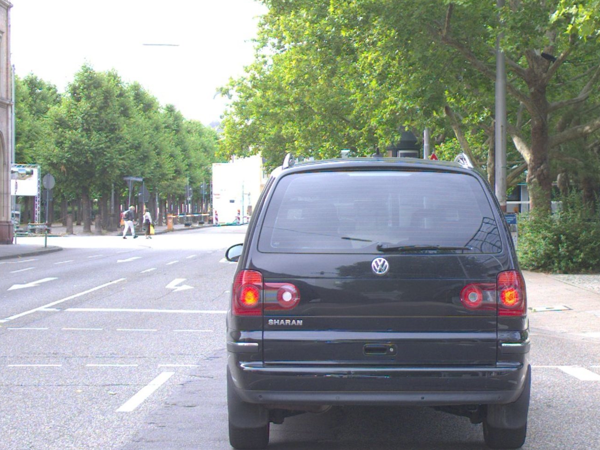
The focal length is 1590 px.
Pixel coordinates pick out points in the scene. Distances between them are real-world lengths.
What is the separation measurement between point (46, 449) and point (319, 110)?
212 feet

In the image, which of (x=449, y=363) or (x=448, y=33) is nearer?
(x=449, y=363)

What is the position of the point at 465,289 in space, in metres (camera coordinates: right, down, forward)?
(0.87, 0.34, 8.32)

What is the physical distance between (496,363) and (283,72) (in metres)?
67.5

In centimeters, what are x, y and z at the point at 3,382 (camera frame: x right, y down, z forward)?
(-254, 134, 1368)

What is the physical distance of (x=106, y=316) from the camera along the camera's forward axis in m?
22.5

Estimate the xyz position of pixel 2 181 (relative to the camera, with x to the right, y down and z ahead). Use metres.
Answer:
(-11.87, -1.74, 63.87)

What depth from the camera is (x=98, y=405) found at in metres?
12.0

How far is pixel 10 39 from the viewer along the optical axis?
2563 inches

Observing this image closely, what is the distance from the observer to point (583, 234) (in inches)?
1415

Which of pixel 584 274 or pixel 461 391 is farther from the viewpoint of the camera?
pixel 584 274

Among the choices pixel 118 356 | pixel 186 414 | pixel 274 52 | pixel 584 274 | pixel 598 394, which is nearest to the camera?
pixel 186 414

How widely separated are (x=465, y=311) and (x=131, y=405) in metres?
4.42

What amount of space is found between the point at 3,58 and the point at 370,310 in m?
57.4

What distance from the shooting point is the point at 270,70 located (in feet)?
245

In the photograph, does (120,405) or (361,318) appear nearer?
(361,318)

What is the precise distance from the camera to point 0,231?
208 feet

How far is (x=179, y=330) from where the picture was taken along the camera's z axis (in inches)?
793

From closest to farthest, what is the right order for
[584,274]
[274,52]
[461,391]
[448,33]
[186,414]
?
1. [461,391]
2. [186,414]
3. [584,274]
4. [448,33]
5. [274,52]

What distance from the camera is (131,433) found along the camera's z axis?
1045 cm

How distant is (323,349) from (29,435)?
279 cm

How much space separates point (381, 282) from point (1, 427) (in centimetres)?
361

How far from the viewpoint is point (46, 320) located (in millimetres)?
21542
